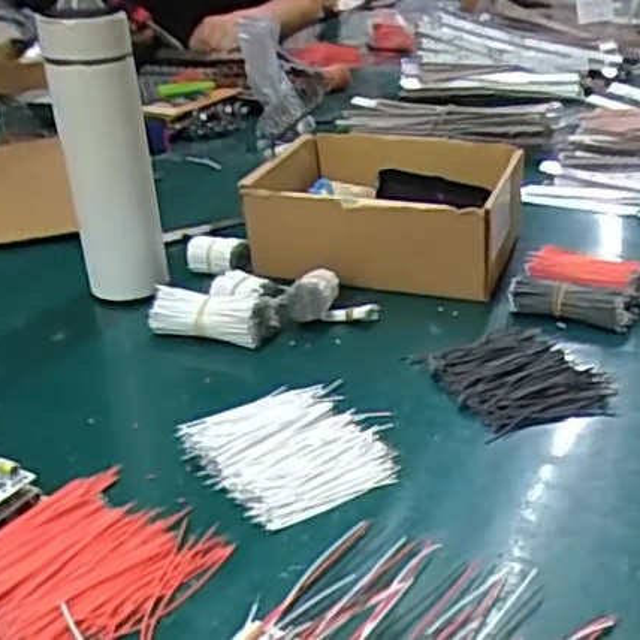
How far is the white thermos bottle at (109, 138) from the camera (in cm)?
68.1
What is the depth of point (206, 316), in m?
0.627
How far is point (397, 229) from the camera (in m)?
0.702
